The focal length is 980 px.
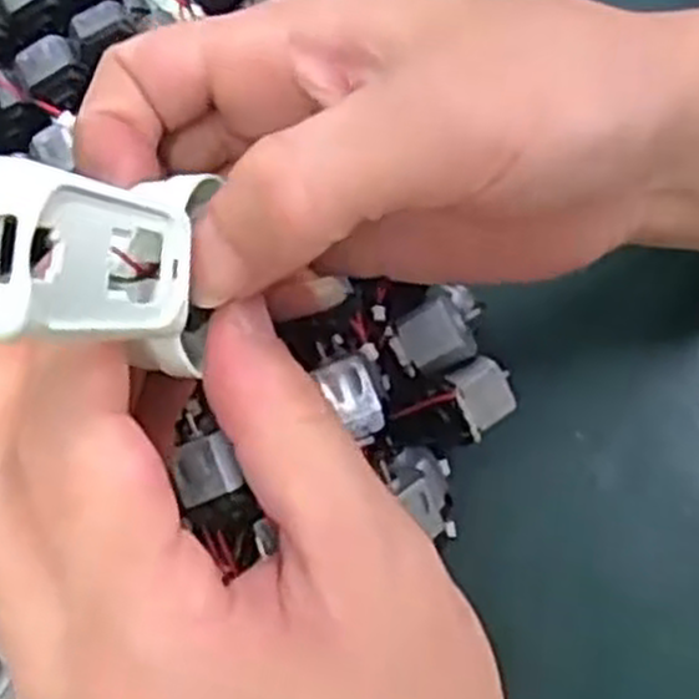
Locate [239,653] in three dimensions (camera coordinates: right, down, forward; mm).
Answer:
(-17, 45, 157)

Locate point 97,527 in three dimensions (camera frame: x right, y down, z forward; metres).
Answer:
(-0.040, 0.027, 0.155)

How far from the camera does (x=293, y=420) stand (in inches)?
7.25

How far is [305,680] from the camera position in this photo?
6.33 inches

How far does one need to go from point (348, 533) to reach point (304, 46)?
0.306ft

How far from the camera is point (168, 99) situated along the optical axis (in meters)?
0.203

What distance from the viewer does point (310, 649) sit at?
6.45 inches

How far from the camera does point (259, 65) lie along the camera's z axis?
195 mm

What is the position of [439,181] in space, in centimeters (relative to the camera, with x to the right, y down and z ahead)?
(1.5, -3.0, 17.0)

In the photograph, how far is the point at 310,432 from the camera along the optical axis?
18.4 centimetres

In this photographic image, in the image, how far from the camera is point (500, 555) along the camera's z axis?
31.0cm

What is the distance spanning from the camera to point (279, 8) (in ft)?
0.635

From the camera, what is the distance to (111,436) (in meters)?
0.162

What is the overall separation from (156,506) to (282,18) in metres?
0.100
